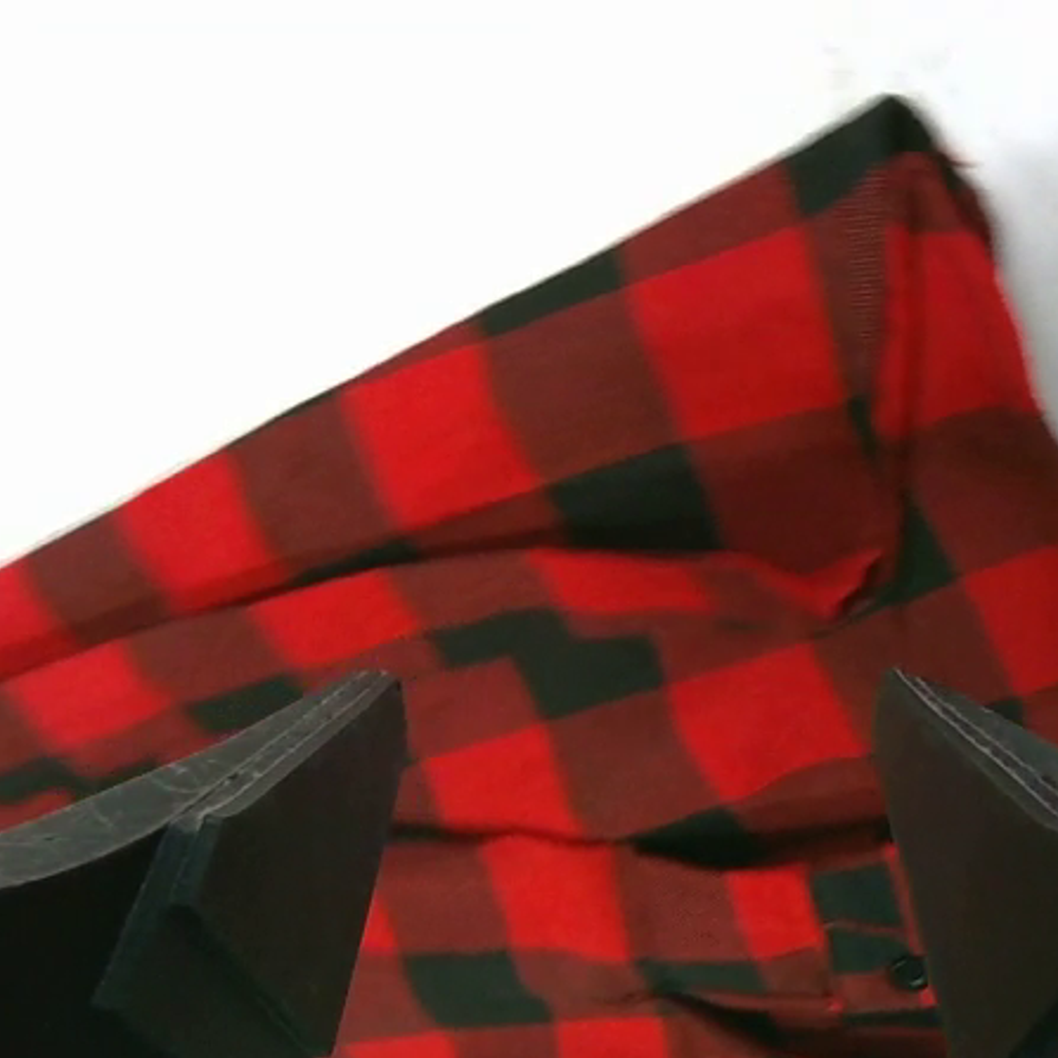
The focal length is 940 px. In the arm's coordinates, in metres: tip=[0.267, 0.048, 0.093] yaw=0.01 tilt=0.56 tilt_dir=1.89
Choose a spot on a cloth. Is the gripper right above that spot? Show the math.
Cloth: pixel (730, 472)
Where the gripper would land: (674, 563)
Gap right in the picture ≈ 0.009 m
Gap up in the picture ≈ 0.015 m
Picture right, in the arm's axes = (cos(yaw), sin(yaw)) = (cos(0.01), sin(0.01)) = (1.000, 0.010)
Picture up, in the arm's axes = (-sin(yaw), cos(yaw)) = (-0.010, 1.000)
Move = gap right * picture right + gap up * picture up = 0.009 * (1.000, 0.010) + 0.015 * (-0.010, 1.000) = (0.009, 0.015) m
Goal = tip + move = (0.267, 0.048) + (0.009, 0.015) = (0.276, 0.063) m
Length of the move = sqrt(0.009^2 + 0.015^2) = 0.017 m
Lined up (within 0.02 m)? 0.017 < 0.02, so yes
